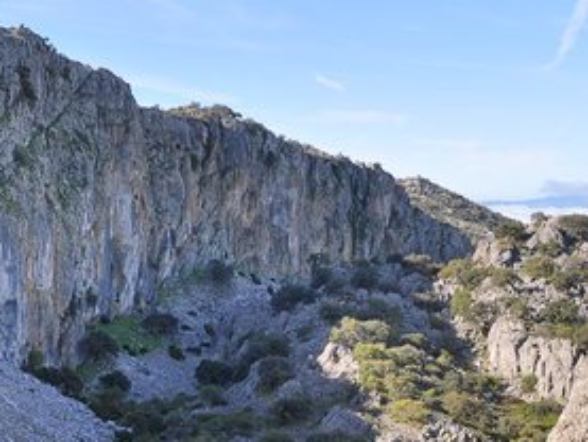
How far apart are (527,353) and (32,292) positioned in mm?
34976

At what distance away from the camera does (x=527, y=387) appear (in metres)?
55.3

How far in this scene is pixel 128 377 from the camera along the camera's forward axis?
6778 cm

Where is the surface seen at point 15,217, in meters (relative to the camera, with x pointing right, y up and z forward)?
(-19.57, 0.27, 58.76)

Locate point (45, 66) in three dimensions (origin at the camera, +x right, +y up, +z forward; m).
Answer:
(-20.63, 12.75, 70.55)

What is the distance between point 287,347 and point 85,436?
2215cm

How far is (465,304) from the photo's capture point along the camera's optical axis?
7125cm

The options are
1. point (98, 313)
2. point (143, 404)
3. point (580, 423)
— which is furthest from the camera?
point (98, 313)

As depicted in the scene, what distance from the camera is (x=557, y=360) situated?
54673 millimetres

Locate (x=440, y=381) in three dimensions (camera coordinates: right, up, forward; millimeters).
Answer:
(9195, -10211, 54902)

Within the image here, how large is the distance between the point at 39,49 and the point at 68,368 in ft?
86.3

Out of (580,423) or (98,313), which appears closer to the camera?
(580,423)

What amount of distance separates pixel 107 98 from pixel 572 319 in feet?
145

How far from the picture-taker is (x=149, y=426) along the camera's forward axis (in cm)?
5567

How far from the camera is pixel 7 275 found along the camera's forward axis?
57498mm

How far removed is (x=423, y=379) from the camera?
180ft

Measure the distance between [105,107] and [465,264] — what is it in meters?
35.6

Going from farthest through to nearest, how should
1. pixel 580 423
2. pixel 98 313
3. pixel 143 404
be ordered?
pixel 98 313, pixel 143 404, pixel 580 423

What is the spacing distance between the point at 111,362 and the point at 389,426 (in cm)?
2897

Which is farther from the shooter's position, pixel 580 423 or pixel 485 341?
pixel 485 341

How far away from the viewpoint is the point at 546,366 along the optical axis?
55.4 meters

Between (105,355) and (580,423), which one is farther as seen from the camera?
(105,355)

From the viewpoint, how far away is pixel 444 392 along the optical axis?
52.6 m
